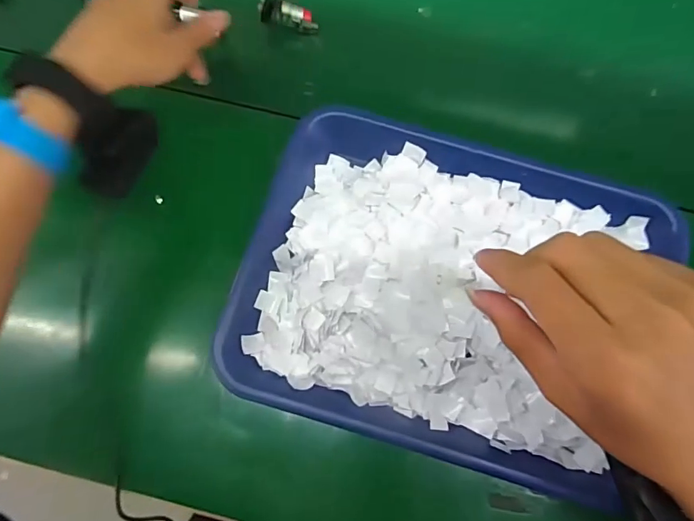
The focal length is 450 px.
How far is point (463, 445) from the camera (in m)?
0.349
